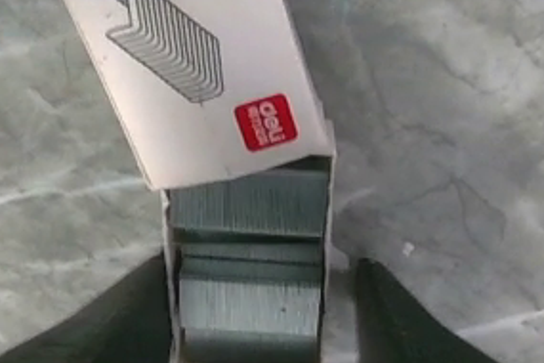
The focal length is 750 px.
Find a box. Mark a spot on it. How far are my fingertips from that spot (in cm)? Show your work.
Where the fingertips would meet: at (262, 278), depth ≈ 14.9 cm
Box: at (201, 60), depth ≈ 11.3 cm
Ahead = object depth - fingertip depth = 11.3 - 14.9 = -3.6 cm
Right of the fingertips ≈ -0.8 cm
Down from the fingertips ≈ -3.7 cm
Straight-line distance = √(ahead² + right² + down²) = √((-3.6)² + (-0.8)² + (-3.7)²) = 5.2 cm
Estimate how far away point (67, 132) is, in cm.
13.8
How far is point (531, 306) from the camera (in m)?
0.153
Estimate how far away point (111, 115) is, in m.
0.137
